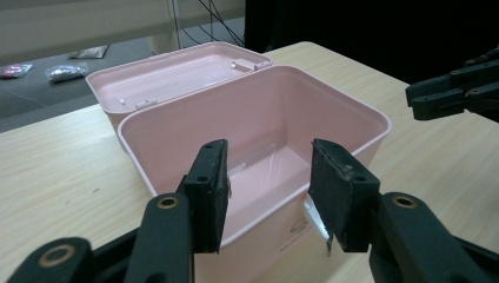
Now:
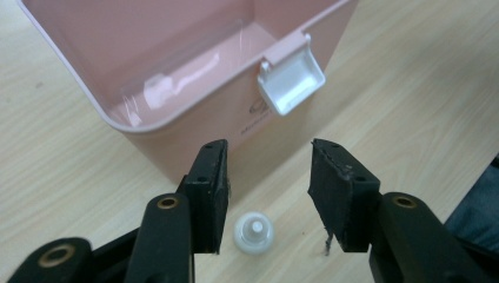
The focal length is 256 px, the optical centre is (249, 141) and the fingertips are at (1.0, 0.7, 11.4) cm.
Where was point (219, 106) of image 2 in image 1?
[269, 227]
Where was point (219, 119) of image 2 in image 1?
[265, 238]
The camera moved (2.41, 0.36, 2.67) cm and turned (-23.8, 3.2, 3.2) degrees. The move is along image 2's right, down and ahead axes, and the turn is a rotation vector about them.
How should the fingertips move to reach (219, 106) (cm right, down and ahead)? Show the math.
Match in image 1: (269, 227)
Lens distortion: small
Corrected for the turn = (269, 227) rotated by (23.8, -3.2, -3.2) degrees = (255, 117)
Disparity in x = 255 - 219 = 36 px
Pixels from centre = 255 - 249 = 6 px
Depth = (focal length * move right - pixels from centre * move ahead) / disparity = (256 * 2.41 - 6 * 2.67) / 36 = (616.96 - 16.02) / 36 = 600.94 / 36 = 16.7 cm
Right of the camera = (x - centre x) * depth / focal length = (219 - 249) * 16.7 / 256 = -2.0 cm
Down from the camera = (y - centre y) * depth / focal length = (106 - 141) * 16.7 / 256 = -2.3 cm
Offset = (right, down, depth) - fingertips = (-2.0, -2.3, 16.7) - (1.0, 0.7, 11.4) = (-3.0, -3.0, 5.3) cm
Would the fingertips close on that exact spot? no
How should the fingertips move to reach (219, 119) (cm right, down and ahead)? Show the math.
Match in image 1: (265, 238)
Lens distortion: small
Corrected for the turn = (265, 238) rotated by (23.8, -3.2, -3.2) degrees = (252, 127)
Disparity in x = 252 - 219 = 33 px
Pixels from centre = 252 - 249 = 3 px
Depth = (focal length * move right - pixels from centre * move ahead) / disparity = (256 * 2.41 - 3 * 2.67) / 33 = (616.96 - 8.01) / 33 = 608.95 / 33 = 18.5 cm
Right of the camera = (x - centre x) * depth / focal length = (219 - 249) * 18.5 / 256 = -2.2 cm
Down from the camera = (y - centre y) * depth / focal length = (119 - 141) * 18.5 / 256 = -1.6 cm
Offset = (right, down, depth) - fingertips = (-2.2, -1.6, 18.5) - (1.0, 0.7, 11.4) = (-3.2, -2.3, 7.1) cm
Would the fingertips close on that exact spot? no
